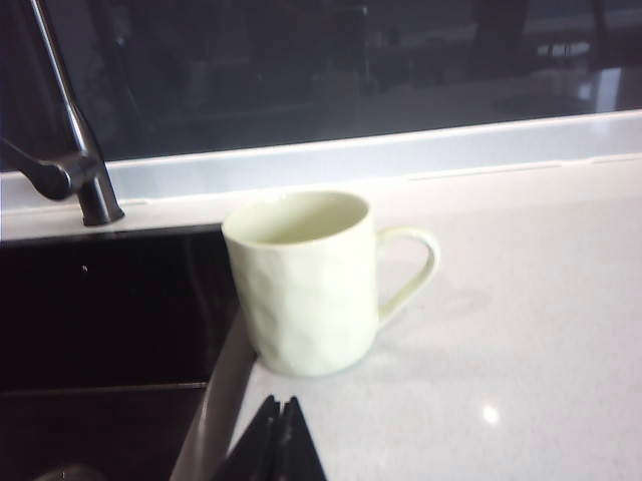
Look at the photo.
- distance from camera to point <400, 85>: 57.1 centimeters.
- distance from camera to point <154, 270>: 44.0 centimeters.
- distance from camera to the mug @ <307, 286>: 24.1 centimeters.
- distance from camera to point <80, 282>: 43.6 centimeters.
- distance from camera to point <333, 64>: 56.3 centimeters.
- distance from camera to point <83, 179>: 52.1 centimeters.
